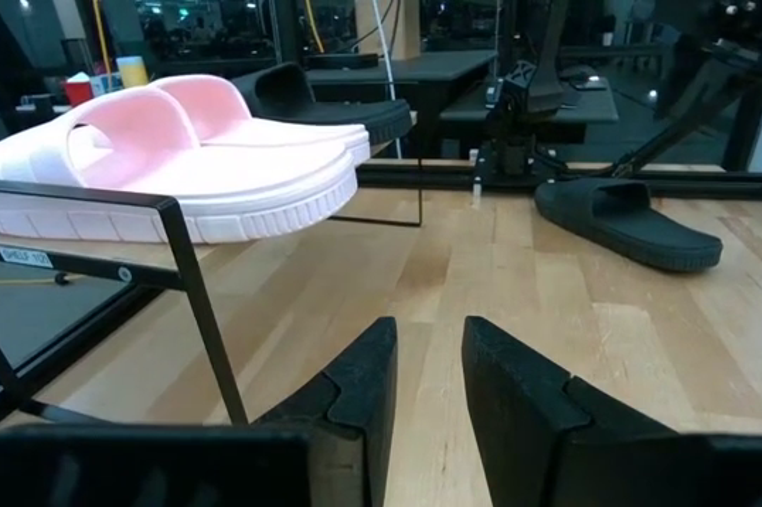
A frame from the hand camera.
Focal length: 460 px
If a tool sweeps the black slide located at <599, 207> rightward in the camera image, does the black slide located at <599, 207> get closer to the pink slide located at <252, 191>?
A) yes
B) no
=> B)
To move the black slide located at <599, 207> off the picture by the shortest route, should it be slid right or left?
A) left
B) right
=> B)
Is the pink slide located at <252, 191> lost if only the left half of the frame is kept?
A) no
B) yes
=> A)
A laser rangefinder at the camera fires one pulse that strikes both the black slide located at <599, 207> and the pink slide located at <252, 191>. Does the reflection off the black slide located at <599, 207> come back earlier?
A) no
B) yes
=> A)
